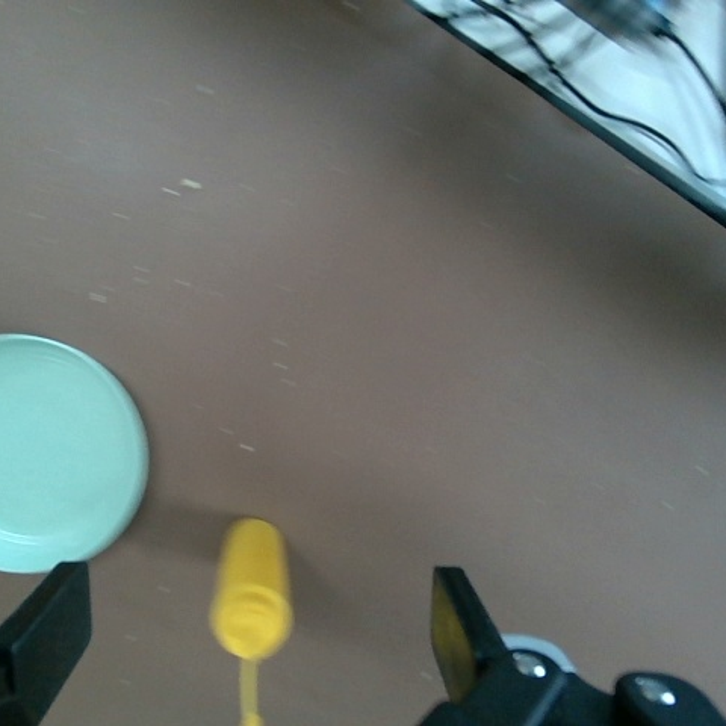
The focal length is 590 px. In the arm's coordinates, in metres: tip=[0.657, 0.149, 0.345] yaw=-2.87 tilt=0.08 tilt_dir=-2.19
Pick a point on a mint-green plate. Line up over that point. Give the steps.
Mint-green plate: at (20, 454)
Where the gripper would land: (264, 408)
Offset right in the image: about -0.208 m
Offset up in the image: about -0.034 m
Image right, in the arm's axes = (cos(yaw), sin(yaw)) = (cos(-2.87), sin(-2.87)) = (-0.963, -0.268)
Image up, in the arm's axes = (-sin(yaw), cos(yaw)) = (0.268, -0.963)
Move = offset right * image right + offset up * image up = -0.208 * (-0.963, -0.268) + (-0.034) * (0.268, -0.963) = (0.191, 0.088) m
New position = tip + move = (0.657, 0.149) + (0.191, 0.088) = (0.848, 0.237) m
Length of the move = sqrt(0.191^2 + 0.088^2) = 0.210 m
Lined up to begin with (within 0.02 m)? 0.210 >= 0.02, so no
